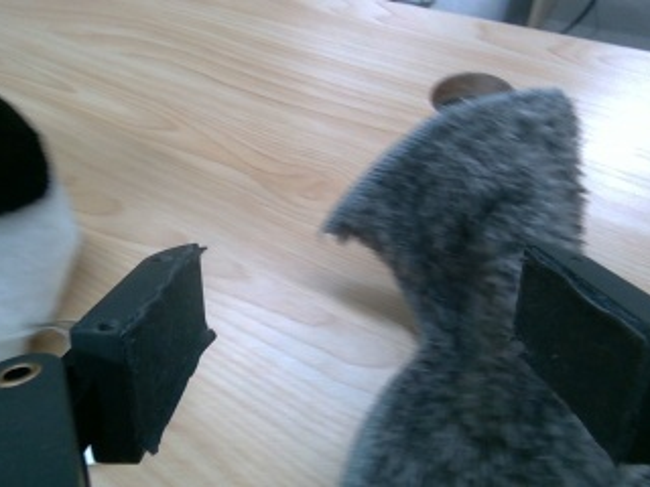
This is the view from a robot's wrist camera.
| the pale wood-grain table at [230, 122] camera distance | 269 mm |
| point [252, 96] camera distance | 283 mm |
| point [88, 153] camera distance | 267 mm |
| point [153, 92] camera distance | 297 mm |
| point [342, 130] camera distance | 254 mm |
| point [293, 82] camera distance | 287 mm |
